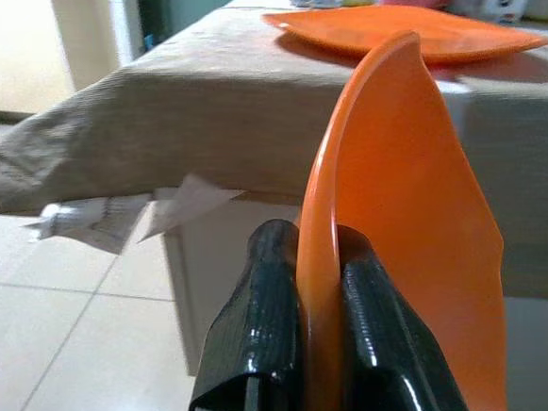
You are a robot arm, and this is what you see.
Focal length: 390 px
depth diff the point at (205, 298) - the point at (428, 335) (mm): 362
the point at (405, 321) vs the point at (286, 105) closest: point at (405, 321)
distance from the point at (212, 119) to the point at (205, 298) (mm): 228
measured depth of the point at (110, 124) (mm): 269
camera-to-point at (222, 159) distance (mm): 286
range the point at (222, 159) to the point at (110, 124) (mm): 80
